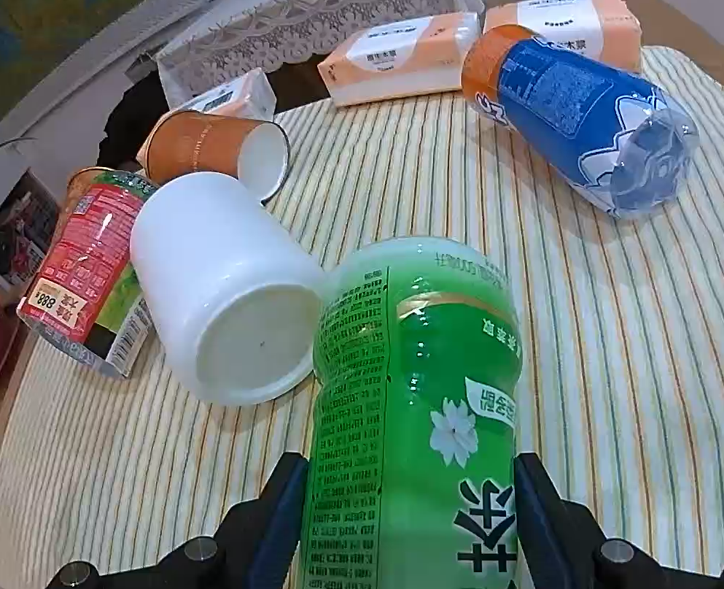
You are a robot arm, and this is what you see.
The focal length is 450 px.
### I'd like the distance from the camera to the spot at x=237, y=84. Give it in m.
0.357 m.

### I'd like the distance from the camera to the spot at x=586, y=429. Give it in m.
0.141 m.

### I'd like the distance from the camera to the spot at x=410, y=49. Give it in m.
0.283 m.

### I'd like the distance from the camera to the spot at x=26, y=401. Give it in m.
0.280 m.

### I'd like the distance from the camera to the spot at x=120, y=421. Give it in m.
0.225 m.

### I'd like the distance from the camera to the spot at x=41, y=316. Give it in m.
0.184 m.

